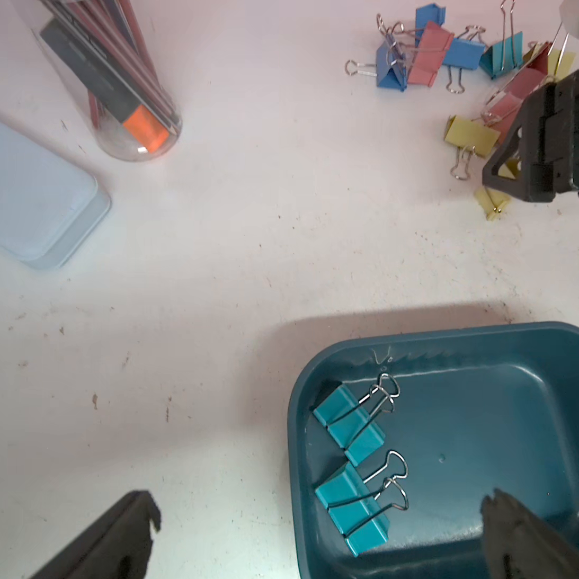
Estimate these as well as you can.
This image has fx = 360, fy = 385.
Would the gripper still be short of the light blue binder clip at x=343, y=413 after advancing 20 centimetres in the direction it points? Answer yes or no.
no
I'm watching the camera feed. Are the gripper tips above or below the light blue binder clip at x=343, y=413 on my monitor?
below
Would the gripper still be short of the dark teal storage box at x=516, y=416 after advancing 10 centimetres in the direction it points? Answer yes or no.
yes
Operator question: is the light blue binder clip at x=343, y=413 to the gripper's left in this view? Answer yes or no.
no
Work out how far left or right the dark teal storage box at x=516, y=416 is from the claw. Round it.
17 centimetres to the right
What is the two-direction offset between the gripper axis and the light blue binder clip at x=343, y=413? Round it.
2 centimetres to the right; 10 centimetres down
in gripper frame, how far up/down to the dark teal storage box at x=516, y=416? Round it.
12 centimetres down
